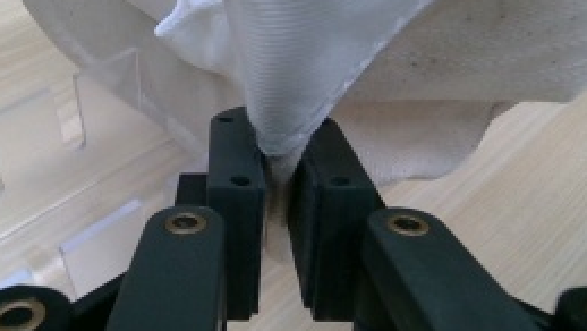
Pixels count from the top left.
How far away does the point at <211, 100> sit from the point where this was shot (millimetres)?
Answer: It's roughly 187 millimetres from the lens.
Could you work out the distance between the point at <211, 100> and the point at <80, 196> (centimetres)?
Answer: Estimated: 9 centimetres.
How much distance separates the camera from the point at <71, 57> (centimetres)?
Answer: It's about 20 centimetres away.
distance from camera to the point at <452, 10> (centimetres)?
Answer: Looks like 9 centimetres.
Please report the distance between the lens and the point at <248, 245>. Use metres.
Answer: Looks like 0.08 metres.
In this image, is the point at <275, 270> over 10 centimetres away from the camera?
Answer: Yes
